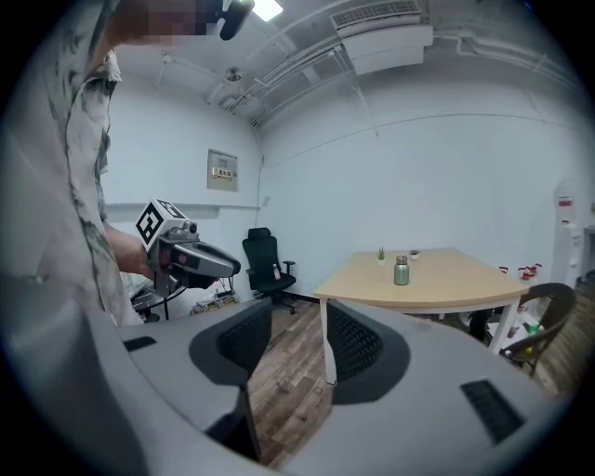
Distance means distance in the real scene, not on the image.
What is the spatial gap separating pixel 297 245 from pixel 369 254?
1.004 m

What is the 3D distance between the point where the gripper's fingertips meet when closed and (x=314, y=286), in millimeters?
1968

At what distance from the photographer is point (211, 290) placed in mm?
1550

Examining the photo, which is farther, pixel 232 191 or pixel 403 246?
pixel 232 191

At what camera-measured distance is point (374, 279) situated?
0.722 m

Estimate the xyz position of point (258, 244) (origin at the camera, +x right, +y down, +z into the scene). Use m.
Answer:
(-0.592, 0.129, 2.085)

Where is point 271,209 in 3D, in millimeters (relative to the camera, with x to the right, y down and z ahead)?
(-440, -425, 2255)

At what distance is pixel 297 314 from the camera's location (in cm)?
175.7

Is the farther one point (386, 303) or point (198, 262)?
point (386, 303)

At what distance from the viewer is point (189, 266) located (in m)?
0.180

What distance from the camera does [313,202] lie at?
5.974ft

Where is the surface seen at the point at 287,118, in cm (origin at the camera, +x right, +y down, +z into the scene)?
(-16.6, -192.0, 190.9)

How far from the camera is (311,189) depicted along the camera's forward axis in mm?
1817

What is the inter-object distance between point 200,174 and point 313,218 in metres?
1.599

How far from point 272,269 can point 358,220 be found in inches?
55.42

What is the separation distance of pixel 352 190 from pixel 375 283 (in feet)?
3.866

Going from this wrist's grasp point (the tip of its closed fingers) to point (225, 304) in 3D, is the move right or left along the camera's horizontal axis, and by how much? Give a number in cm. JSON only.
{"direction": "left", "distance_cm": 88.2}

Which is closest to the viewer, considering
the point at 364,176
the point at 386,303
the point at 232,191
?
the point at 386,303

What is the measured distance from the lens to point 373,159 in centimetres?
135.7

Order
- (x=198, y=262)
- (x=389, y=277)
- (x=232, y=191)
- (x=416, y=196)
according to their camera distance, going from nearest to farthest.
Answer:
1. (x=198, y=262)
2. (x=389, y=277)
3. (x=416, y=196)
4. (x=232, y=191)

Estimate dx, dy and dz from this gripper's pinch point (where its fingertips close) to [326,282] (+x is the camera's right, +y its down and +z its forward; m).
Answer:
(0.176, 0.220, 0.682)

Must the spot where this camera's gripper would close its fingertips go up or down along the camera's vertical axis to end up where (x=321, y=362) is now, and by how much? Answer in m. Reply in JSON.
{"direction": "down", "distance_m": 1.030}

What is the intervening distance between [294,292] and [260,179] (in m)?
1.967

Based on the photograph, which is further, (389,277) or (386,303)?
(389,277)

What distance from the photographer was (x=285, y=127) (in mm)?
1949

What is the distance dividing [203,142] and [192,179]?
1.855ft

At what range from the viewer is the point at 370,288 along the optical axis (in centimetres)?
62.8
